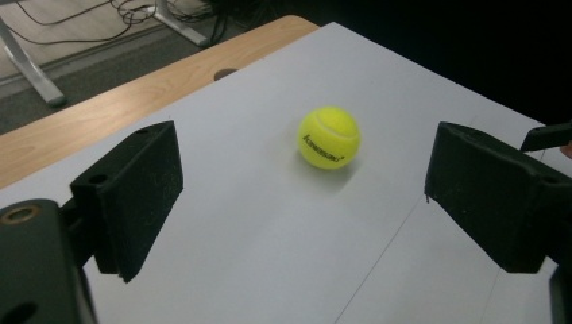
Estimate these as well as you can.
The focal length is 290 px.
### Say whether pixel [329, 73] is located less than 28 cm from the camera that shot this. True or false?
False.

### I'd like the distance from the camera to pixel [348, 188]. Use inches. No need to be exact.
The camera is 12 in from pixel [348, 188].

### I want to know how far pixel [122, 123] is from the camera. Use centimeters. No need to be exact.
About 37 cm.

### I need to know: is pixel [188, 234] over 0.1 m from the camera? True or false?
True.

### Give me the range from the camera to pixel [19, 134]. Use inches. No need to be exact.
Pixel [19, 134] sits about 13 in away.

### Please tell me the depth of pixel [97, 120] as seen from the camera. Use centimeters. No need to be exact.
Maybe 36 cm.

